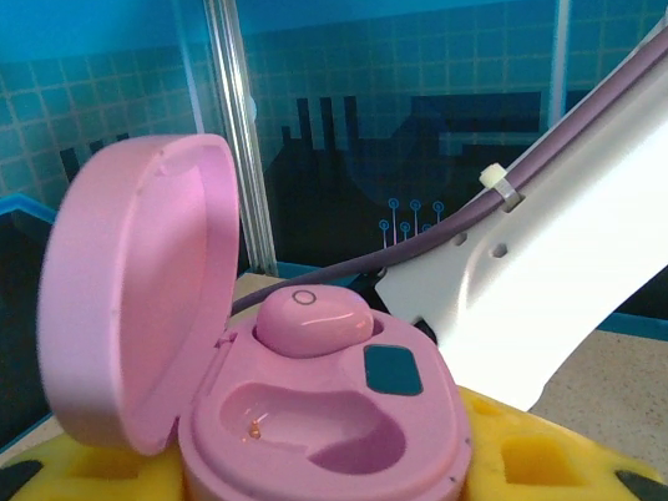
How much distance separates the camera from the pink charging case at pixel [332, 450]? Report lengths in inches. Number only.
2.5
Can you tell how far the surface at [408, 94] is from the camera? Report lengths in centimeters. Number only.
69.5
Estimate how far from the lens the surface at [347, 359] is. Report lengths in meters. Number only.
0.076
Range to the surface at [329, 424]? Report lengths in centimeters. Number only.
6.6
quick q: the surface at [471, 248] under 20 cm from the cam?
Yes
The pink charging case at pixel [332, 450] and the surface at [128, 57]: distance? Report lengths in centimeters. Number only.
71.4
